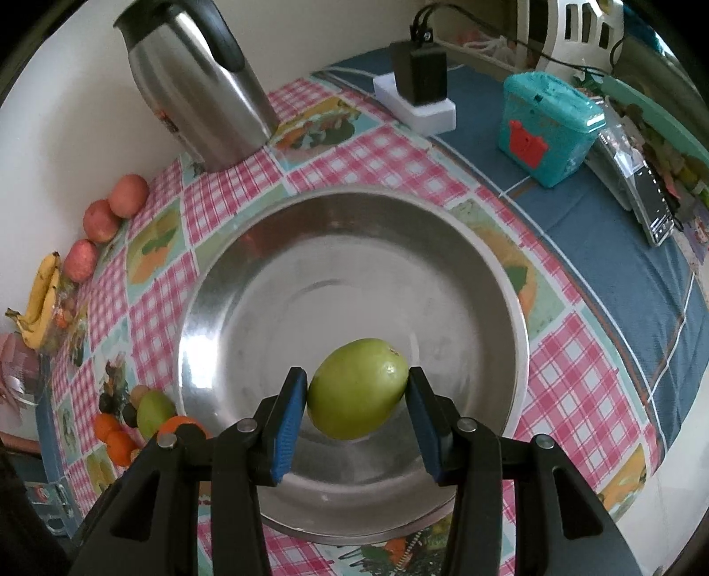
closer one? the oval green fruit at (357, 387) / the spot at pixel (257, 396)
oval green fruit at (357, 387)
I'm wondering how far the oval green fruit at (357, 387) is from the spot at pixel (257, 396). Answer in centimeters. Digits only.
10.7
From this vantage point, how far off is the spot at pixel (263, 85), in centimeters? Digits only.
31.9
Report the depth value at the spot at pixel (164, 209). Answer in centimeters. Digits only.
28.7
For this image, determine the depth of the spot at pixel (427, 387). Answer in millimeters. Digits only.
99
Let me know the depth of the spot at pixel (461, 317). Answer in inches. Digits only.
6.4
